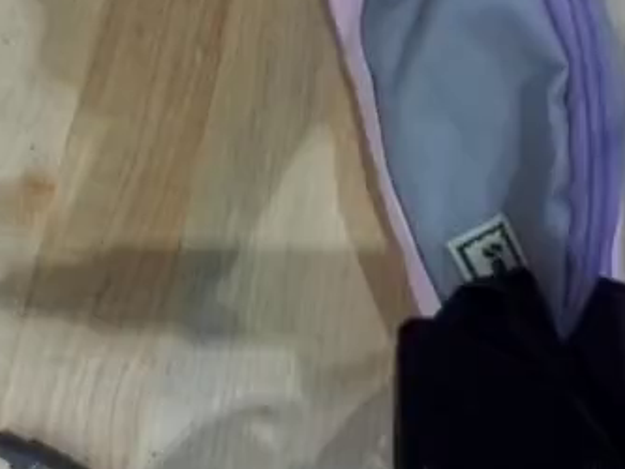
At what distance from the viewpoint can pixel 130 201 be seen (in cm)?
25.2

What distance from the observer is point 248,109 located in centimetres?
26.2

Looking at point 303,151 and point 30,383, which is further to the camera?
point 303,151

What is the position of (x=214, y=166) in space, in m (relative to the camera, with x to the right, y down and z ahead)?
(-0.035, -0.025, 0.257)

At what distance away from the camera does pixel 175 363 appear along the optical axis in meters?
0.244

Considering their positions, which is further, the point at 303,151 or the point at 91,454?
the point at 303,151

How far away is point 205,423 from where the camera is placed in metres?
0.241

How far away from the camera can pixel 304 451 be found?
242 mm

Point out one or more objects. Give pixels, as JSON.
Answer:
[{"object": "small label", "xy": [483, 248]}, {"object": "bag", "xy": [473, 83]}]

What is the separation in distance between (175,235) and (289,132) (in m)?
0.057

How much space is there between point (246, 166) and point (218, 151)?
0.038ft

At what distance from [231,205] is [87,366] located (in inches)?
2.91

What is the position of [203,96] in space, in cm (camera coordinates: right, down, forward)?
(-4.0, -5.1, 26.1)

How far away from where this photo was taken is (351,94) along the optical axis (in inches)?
10.51

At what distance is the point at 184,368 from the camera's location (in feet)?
0.799

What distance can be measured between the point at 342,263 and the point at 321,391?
47mm

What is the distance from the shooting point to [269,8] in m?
0.270
